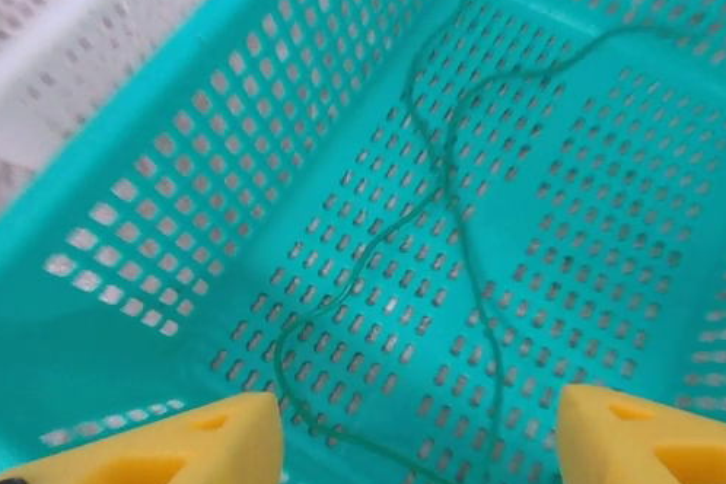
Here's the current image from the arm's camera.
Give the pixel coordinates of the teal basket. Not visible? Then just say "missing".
(280, 40)
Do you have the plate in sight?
nope
